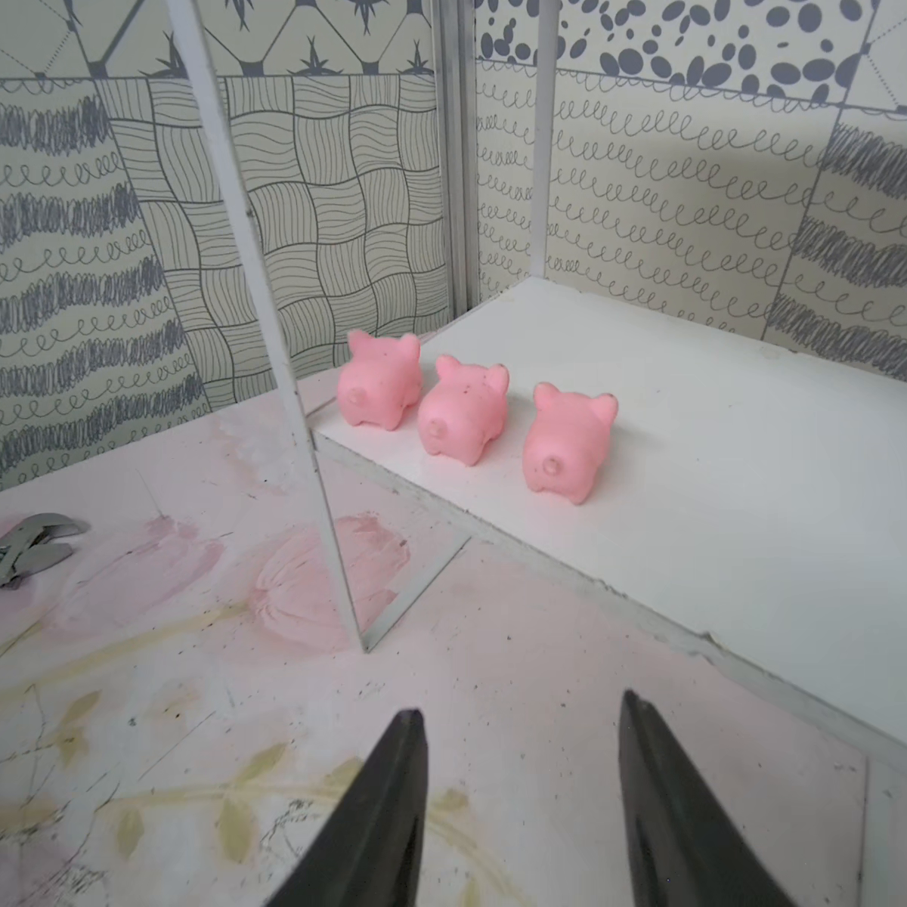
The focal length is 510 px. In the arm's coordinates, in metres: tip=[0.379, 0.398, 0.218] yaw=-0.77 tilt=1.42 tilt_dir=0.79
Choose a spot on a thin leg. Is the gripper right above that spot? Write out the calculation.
Thin leg: pixel (267, 313)
Spot straight below the gripper: below the picture
Error right in the picture ≈ -0.094 m
Error up in the picture ≈ 0.127 m
Picture right, in the arm's axes = (cos(yaw), sin(yaw)) = (cos(-0.77), sin(-0.77)) = (0.718, -0.696)
Picture up, in the arm's axes = (-sin(yaw), cos(yaw)) = (0.696, 0.718)
Move = error right × picture right + error up × picture up = -0.094 × (0.718, -0.696) + 0.127 × (0.696, 0.718) = (0.021, 0.157) m
New position = tip + move = (0.379, 0.398) + (0.021, 0.157) = (0.400, 0.555) m
Distance to move = √(0.021² + 0.157²) = 0.158 m
Lined up (within 0.02 m)? 0.158 ≥ 0.02, so no
